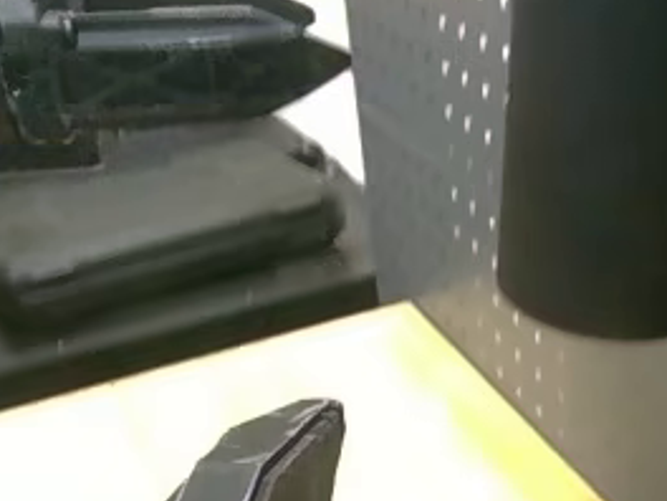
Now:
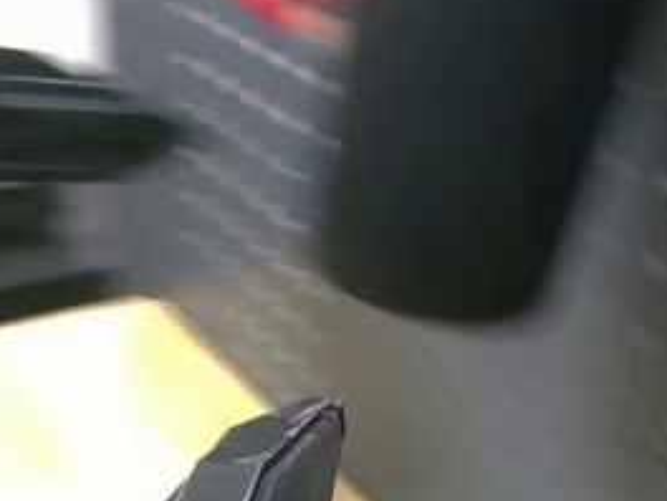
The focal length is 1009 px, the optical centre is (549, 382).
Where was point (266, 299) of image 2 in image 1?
[499, 304]
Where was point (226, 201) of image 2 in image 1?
[464, 219]
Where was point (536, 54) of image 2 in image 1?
[663, 116]
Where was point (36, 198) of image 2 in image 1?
[318, 217]
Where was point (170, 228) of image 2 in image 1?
[421, 244]
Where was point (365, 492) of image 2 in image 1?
[585, 474]
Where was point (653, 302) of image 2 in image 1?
out of view
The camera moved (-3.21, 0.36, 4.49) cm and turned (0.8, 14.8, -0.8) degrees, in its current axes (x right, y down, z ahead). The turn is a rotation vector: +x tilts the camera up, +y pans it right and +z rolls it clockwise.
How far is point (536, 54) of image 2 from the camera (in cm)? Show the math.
In image 1: (663, 116)
Lens distortion: small
Corrected for the turn = (663, 116) rotated by (-0.8, -14.8, 0.8) degrees = (405, 130)
Parallax in x = 405 − 536 = -131 px
Pixels from centre = 405 − 549 = -144 px
Depth = (focal length × move right − pixels from centre × move ahead) ÷ parallax = (1009 × (-3.21) − (-144) × 4.49) ÷ (-131) = (-3238.89 − (-646.56)) ÷ (-131) = -2592.33 ÷ (-131) = 19.8 cm
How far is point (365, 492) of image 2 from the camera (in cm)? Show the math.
In image 1: (585, 474)
Lens distortion: small
Corrected for the turn = (585, 474) rotated by (-0.8, -14.8, 0.8) degrees = (319, 489)
Parallax in x = 319 − 365 = -46 px
Pixels from centre = 319 − 549 = -230 px
Depth = (focal length × move right − pixels from centre × move ahead) ÷ parallax = (1009 × (-3.21) − (-230) × 4.49) ÷ (-46) = (-3238.89 − (-1032.7)) ÷ (-46) = -2206.19 ÷ (-46) = 48.0 cm
